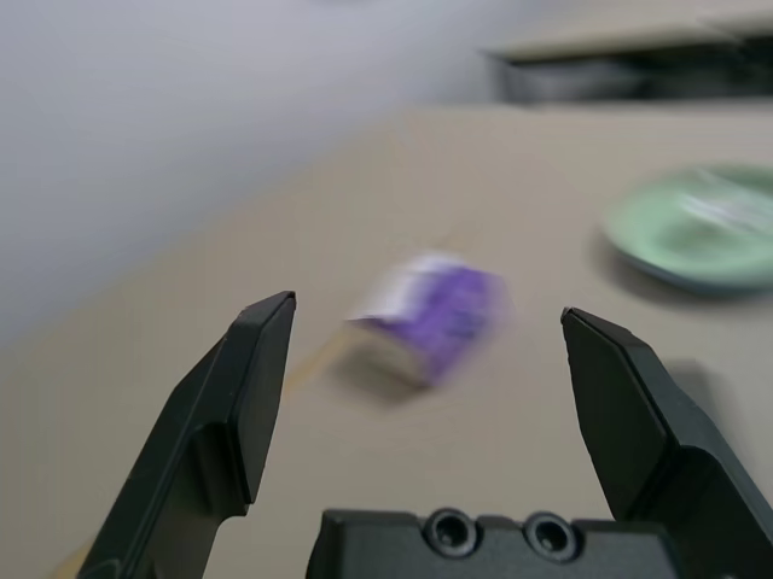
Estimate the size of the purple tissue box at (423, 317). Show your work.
Real size ≈ 13.4 cm
Endpoints: (382, 368), (466, 267)
Size in the image = √((466 − 382)² + (368 − 267)²) = 131 px
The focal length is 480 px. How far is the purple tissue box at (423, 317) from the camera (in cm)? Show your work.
Depth = focal length × real size ÷ size in the image = 480 × 13.4 ÷ 131 = 49.1 cm
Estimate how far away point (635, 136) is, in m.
0.73
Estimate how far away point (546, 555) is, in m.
0.06
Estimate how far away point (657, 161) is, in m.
0.66
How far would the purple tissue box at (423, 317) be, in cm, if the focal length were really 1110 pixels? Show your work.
Depth = focal length × real size ÷ size in the image = 1110 × 13.4 ÷ 131 = 113.5 cm
